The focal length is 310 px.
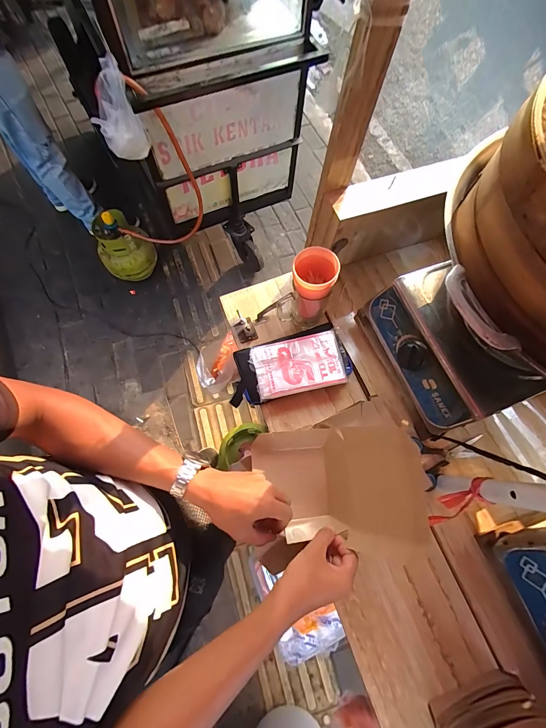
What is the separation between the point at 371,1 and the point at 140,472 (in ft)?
1.868

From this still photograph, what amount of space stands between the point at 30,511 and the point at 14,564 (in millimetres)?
41

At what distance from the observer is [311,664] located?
113.4 centimetres

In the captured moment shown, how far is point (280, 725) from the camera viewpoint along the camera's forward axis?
1057mm

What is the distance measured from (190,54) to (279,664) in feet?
6.462

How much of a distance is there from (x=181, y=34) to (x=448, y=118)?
1.980 m

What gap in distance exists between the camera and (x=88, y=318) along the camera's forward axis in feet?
4.845

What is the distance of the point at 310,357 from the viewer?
580mm

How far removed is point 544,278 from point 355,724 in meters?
0.819

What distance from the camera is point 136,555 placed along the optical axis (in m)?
0.335

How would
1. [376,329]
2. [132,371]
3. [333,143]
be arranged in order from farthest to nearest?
[132,371], [376,329], [333,143]

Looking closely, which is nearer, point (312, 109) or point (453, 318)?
point (453, 318)

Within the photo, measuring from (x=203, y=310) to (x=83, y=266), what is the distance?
62.9 cm

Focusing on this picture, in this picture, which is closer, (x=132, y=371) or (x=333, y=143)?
(x=333, y=143)

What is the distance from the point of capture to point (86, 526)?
0.301 meters

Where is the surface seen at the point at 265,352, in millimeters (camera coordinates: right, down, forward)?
(-13, -22, 579)

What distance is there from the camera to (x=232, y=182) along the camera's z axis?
1.195m

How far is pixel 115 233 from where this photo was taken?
1327 millimetres

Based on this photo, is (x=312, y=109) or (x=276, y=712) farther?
(x=312, y=109)

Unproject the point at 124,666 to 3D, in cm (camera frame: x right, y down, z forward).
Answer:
(-14.6, 29.5, 30.1)

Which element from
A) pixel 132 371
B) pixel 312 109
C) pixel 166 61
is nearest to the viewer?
pixel 166 61

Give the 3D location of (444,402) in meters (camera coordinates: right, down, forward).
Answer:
(0.284, 0.065, 0.512)

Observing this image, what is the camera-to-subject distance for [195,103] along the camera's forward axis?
2.738 feet
